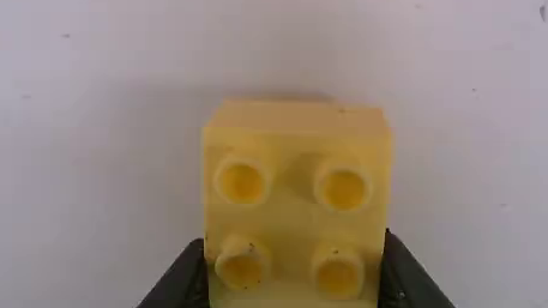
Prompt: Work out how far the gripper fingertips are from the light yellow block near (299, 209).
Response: 2.0 centimetres.

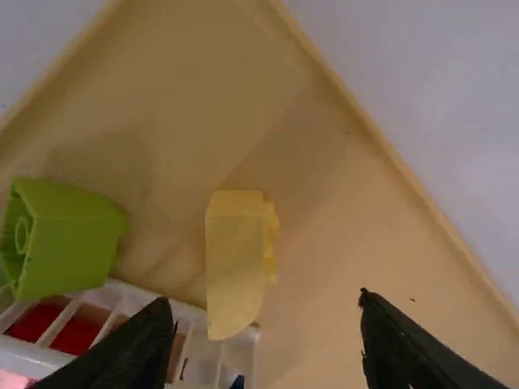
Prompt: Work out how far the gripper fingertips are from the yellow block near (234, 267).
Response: 2.2 centimetres.

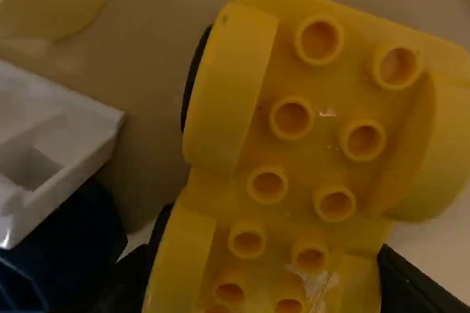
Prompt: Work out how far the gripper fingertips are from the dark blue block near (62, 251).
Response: 5.2 centimetres.

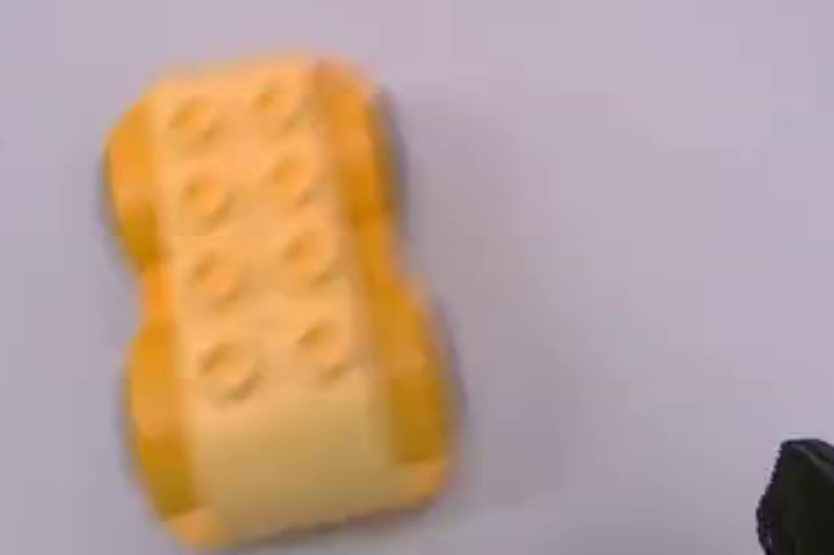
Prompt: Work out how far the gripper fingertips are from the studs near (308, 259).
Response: 5.4 centimetres.

